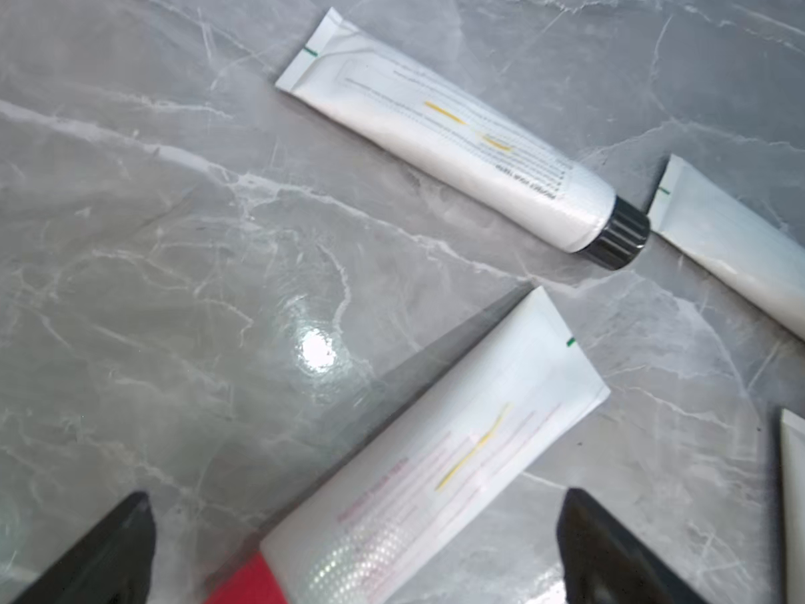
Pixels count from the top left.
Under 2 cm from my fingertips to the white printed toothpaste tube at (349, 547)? Nope
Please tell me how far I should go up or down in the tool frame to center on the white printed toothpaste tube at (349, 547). Down 3.4 cm
